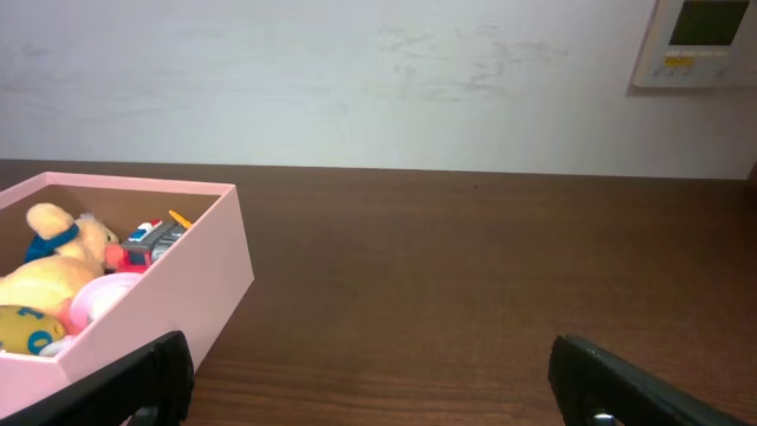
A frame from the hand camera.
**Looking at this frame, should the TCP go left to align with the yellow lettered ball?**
yes

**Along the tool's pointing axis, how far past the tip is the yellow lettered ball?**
~4.6 inches

